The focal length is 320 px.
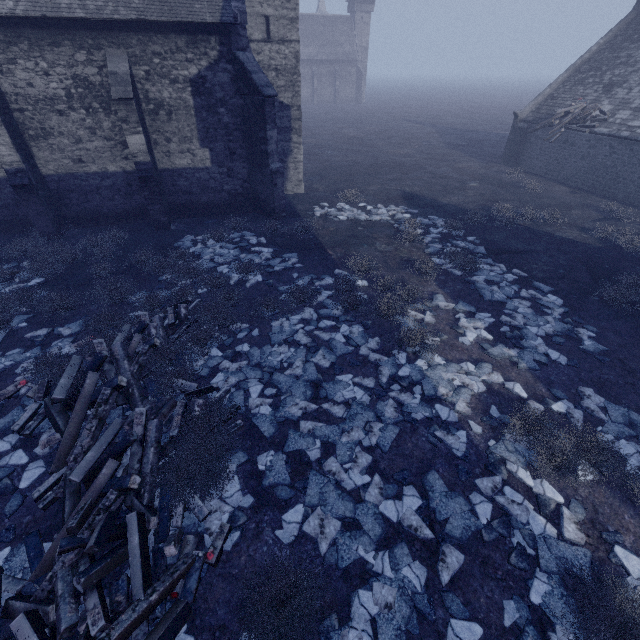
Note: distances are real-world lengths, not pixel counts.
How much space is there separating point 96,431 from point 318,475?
13.6 ft

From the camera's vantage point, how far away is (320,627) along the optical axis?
403cm

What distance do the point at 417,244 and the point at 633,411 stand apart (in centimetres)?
841

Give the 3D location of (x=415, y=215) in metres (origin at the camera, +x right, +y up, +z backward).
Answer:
(4.63, 5.06, -15.50)

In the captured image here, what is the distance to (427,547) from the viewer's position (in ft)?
15.6

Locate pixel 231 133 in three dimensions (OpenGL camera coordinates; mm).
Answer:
(-3760, 7923, -13594)

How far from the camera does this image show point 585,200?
56.7 feet

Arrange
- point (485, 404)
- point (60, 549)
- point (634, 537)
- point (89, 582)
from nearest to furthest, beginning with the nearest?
point (89, 582), point (60, 549), point (634, 537), point (485, 404)

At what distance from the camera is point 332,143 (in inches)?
1193

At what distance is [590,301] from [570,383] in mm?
4158

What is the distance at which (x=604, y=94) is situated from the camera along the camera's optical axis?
1841 centimetres

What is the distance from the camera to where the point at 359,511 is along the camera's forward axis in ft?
16.7

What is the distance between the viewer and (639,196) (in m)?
16.4

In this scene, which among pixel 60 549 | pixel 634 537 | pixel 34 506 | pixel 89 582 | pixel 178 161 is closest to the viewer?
pixel 89 582

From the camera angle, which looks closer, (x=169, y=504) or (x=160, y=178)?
(x=169, y=504)

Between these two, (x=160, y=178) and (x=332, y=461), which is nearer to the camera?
(x=332, y=461)

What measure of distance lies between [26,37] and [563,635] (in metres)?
19.4

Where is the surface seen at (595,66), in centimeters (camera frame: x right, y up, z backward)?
(1699, 1563, -1973)

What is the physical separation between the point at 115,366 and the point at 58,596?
420 cm

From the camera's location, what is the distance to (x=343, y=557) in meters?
4.60

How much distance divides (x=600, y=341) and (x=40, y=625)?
12.0 m

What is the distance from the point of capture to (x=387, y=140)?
31594 mm
